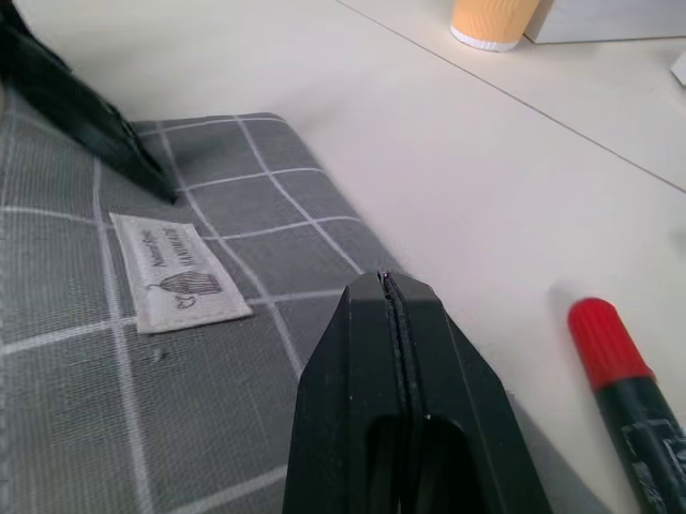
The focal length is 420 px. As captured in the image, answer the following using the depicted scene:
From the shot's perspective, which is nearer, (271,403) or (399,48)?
(271,403)

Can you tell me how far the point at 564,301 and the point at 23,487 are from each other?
0.584 ft

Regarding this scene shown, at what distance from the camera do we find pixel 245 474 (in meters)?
0.085

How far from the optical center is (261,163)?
0.187 meters

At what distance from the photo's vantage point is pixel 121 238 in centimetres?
12.7

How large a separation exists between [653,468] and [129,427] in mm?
142

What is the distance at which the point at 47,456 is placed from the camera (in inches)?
3.13

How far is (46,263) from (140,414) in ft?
0.159

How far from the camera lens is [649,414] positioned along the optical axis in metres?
0.129

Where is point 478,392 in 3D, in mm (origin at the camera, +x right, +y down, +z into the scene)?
(21, 20, 62)

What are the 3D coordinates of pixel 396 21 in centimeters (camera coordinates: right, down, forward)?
(4.7, -18.7, 33.5)

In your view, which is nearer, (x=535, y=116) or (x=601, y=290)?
(x=601, y=290)

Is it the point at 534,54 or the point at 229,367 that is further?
the point at 534,54

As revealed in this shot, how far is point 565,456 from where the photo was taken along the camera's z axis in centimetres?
13.1

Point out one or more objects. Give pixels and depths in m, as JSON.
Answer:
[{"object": "red marker", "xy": [622, 387], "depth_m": 0.137}]

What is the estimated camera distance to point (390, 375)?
0.062 metres

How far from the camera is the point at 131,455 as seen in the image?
8.3cm

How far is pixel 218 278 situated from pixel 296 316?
0.029 m
